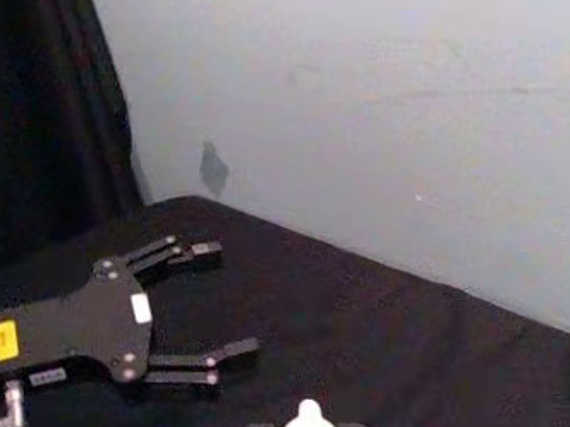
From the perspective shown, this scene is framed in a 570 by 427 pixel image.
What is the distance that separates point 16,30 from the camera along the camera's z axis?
90.7cm

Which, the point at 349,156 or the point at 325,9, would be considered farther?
the point at 349,156

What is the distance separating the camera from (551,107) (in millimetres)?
446

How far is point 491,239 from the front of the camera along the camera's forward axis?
20.90 inches

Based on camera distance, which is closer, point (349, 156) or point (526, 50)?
point (526, 50)

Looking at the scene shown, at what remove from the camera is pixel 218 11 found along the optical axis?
2.290 ft

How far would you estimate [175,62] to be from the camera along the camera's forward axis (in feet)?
2.650

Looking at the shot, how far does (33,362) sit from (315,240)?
1.301ft

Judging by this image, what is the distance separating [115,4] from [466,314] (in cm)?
60.1

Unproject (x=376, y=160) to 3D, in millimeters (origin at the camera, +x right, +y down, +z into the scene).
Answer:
(81, -47, 600)

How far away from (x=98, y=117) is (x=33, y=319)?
2.073ft

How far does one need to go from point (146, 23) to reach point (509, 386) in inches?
23.59

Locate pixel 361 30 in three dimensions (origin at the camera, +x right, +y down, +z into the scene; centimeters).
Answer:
(6.2, -14.9, 55.3)

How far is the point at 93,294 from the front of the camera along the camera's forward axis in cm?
37.5

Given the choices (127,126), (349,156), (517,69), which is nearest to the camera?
(517,69)

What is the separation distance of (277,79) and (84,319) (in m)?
0.374

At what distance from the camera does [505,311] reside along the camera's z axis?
0.529 meters

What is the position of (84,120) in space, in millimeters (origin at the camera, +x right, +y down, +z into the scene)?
(-278, -129, 939)

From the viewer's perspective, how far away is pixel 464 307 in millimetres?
544

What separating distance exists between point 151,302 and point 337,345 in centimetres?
20.8

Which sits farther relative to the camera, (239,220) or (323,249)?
(239,220)

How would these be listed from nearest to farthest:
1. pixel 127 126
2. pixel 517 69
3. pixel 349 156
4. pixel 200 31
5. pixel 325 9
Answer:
pixel 517 69 → pixel 325 9 → pixel 349 156 → pixel 200 31 → pixel 127 126

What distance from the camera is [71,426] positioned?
490mm
